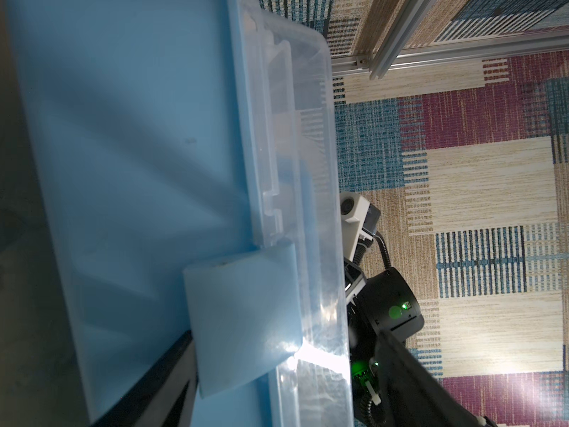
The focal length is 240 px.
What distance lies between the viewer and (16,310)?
12.7cm

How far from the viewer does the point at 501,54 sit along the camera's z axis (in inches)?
22.47

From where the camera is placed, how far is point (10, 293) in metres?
0.12

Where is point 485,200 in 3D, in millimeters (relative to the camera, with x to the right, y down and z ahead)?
(511, -31, 596)

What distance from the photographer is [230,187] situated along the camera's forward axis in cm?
10.1

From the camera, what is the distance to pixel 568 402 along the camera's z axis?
0.62m

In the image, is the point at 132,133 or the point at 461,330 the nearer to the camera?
the point at 132,133

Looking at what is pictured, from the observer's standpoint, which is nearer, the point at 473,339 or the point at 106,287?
the point at 106,287

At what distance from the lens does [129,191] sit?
3.51 inches

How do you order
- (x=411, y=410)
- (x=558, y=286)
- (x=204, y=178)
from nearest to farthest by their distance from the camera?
(x=411, y=410)
(x=204, y=178)
(x=558, y=286)

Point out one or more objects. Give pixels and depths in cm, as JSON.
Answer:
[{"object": "blue latch", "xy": [241, 314], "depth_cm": 9.2}]

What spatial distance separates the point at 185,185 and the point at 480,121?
0.76 metres

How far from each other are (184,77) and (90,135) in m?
0.04

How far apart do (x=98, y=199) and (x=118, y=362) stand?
5.8 centimetres

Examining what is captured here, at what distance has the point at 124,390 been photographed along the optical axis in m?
0.09

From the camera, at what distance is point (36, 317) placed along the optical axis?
0.14 m

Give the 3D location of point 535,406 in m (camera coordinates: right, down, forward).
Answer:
(0.655, 0.469, 0.627)

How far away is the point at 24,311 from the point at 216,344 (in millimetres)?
120
